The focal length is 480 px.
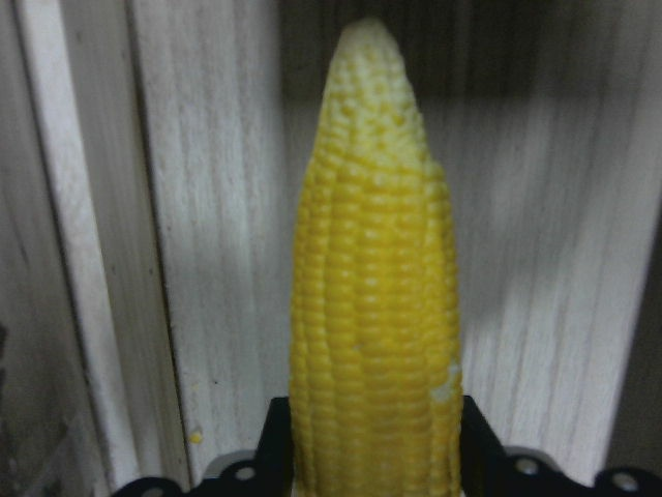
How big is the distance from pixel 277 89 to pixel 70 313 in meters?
0.117

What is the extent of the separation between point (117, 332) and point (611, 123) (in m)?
0.212

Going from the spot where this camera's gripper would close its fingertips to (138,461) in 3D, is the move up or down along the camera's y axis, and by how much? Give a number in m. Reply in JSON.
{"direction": "down", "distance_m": 0.033}

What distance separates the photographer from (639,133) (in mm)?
191

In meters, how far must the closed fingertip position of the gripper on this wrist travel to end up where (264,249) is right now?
0.084

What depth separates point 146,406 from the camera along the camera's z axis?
20.7 centimetres

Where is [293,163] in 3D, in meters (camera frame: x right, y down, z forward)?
(-0.016, -0.035, 0.194)

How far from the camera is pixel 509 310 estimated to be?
0.701 ft

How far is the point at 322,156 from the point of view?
0.128m

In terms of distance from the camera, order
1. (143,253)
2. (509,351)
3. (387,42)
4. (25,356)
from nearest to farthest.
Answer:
(387,42) < (25,356) < (143,253) < (509,351)

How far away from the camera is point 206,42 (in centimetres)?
18.1

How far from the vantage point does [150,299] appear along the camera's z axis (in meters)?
0.203

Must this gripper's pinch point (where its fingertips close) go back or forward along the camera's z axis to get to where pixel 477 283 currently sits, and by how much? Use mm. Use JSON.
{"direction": "forward", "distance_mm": 49}

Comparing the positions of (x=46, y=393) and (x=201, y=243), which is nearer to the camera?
(x=46, y=393)

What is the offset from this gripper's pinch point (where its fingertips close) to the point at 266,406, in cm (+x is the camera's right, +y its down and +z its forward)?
(-4.4, 1.6, 6.5)

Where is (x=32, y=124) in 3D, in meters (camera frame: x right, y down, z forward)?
(-0.103, -0.043, 0.163)

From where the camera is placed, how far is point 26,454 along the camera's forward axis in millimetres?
165

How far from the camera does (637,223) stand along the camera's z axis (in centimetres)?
20.3

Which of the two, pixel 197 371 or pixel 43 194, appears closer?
pixel 43 194

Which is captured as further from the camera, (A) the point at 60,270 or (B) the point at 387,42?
(A) the point at 60,270

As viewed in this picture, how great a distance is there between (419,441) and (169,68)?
15.8cm

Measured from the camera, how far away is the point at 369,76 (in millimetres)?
123

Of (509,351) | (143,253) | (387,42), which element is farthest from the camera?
(509,351)

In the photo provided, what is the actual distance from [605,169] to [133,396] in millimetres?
216

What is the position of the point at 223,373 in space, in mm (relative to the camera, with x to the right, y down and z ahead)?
(-51, 56, 221)

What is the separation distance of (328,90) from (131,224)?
0.105 m

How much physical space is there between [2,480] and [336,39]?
191 millimetres
